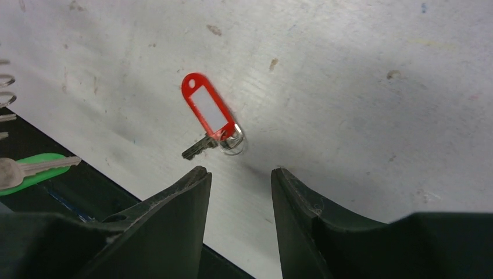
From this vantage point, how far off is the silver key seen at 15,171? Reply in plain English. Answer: Roughly 143 mm from the viewpoint.
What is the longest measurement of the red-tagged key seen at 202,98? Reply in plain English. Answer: 49 mm, roughly.
